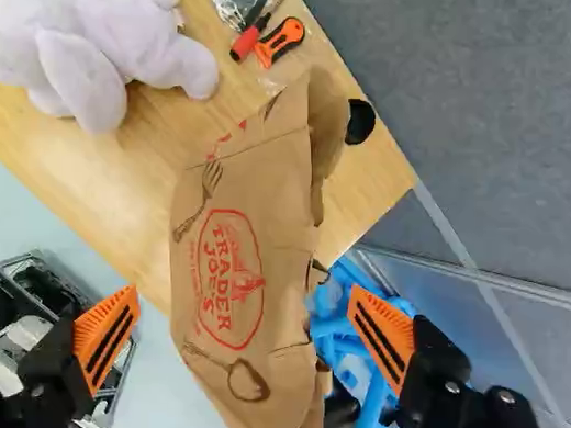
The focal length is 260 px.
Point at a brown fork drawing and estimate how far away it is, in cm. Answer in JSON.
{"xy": [213, 169], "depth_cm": 30.0}
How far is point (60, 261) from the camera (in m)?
1.076
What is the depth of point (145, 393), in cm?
121.7
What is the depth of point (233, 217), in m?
0.316
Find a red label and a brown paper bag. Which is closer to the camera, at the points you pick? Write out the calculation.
Red label: at (228, 262), depth ≈ 35.3 cm
Brown paper bag: at (248, 202), depth ≈ 27.9 cm
Compare the depths: 27.9 < 35.3
Closer: brown paper bag
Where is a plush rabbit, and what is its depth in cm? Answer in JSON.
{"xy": [73, 48], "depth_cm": 28.5}
